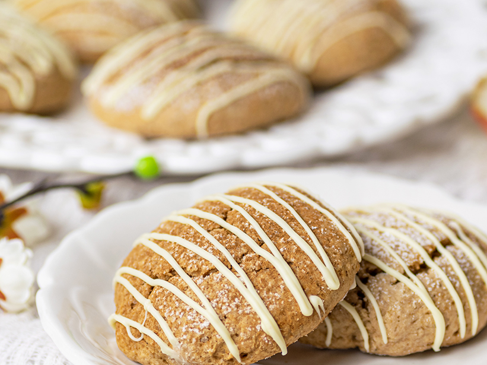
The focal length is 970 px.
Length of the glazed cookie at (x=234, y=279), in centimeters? 7.1cm
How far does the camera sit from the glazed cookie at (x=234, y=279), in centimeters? 26.1cm
